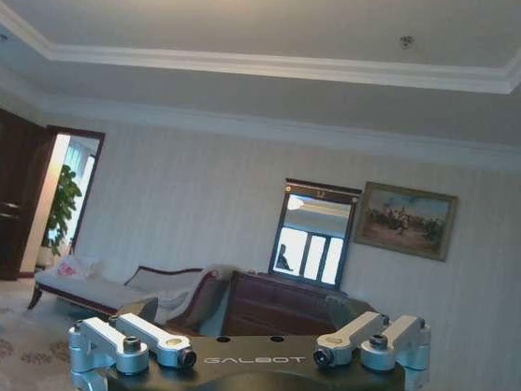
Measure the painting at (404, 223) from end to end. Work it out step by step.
True span ≈ 58.8 cm
Edge pixels: (399, 250), (412, 189)
Apparent span = √((412 - 399)² + (250 - 189)²) = 62 px
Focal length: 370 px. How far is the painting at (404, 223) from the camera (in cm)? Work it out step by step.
Distance from the camera = focal length × true span / apparent span = 370 × 58.8 / 62 = 350.9 cm
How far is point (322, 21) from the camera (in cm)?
237.3
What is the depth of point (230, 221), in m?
3.88
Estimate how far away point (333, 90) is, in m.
2.97
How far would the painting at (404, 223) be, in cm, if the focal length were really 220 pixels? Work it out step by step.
Distance from the camera = focal length × true span / apparent span = 220 × 58.8 / 62 = 208.6 cm
